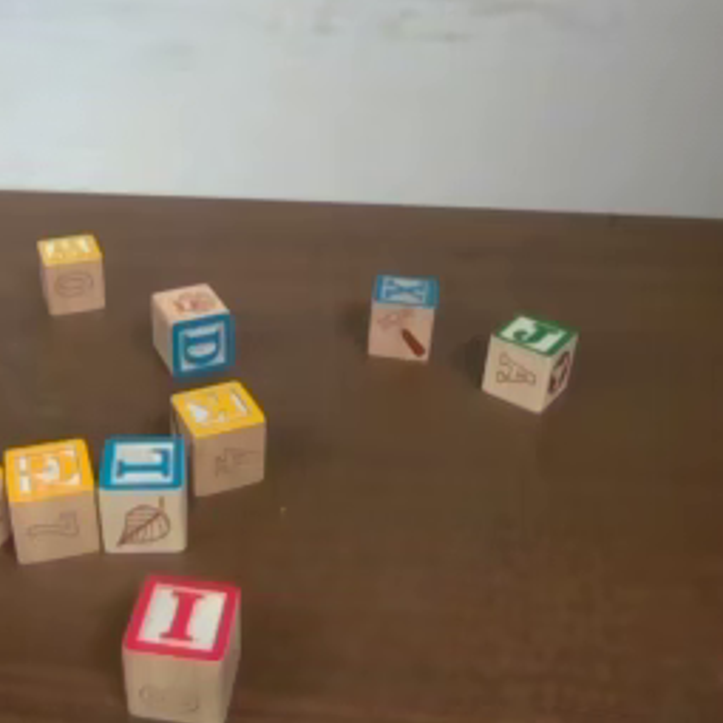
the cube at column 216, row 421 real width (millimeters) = 31
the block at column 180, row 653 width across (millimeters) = 33
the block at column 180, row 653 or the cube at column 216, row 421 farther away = cube
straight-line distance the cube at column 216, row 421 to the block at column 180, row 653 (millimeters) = 110
